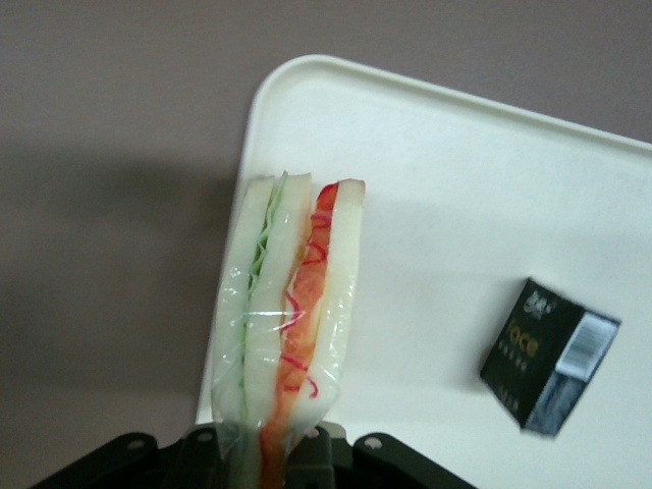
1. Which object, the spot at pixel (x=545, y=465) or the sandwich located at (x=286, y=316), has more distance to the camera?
The farther one is the spot at pixel (x=545, y=465).
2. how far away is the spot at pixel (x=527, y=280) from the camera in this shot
Roughly 24.1 centimetres.
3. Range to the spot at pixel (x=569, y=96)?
Approximately 22.2 centimetres.
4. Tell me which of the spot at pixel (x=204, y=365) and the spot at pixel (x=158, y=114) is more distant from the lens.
It would be the spot at pixel (x=204, y=365).
